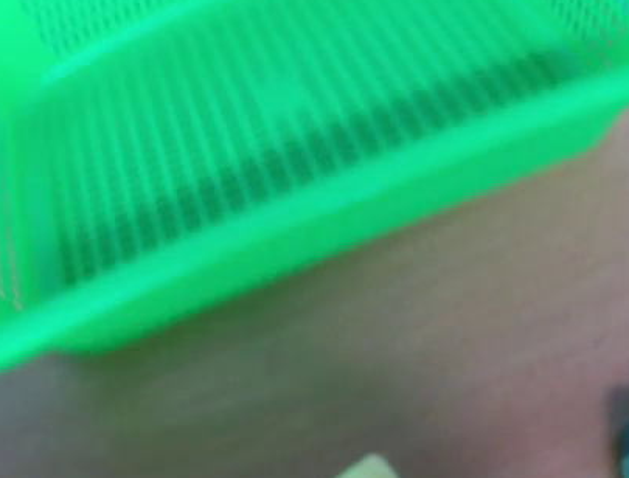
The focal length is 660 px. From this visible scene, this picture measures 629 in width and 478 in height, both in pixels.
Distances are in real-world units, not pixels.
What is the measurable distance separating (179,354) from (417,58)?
7.66 inches

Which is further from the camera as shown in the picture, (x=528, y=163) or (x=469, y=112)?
(x=469, y=112)

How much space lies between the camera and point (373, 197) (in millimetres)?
198

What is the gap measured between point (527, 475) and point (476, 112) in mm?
175

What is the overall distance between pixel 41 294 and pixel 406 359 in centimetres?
18.2

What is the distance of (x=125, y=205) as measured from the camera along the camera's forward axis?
0.33 metres

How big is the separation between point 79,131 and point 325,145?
0.476 feet

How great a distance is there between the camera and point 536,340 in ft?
0.86

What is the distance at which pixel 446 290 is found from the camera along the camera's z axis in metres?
0.28

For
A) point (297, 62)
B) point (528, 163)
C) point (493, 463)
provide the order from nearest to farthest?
point (493, 463) < point (528, 163) < point (297, 62)

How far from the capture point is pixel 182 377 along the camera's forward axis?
0.28 metres

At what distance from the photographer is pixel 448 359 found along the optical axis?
26.5 centimetres

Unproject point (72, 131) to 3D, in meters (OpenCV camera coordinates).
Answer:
(-0.140, -0.064, 0.358)

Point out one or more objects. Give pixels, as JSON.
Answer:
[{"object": "green basket", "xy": [289, 256]}]

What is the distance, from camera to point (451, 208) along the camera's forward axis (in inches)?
11.57

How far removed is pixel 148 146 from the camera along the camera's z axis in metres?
0.34

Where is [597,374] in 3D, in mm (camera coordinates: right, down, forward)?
(118, 55, 250)
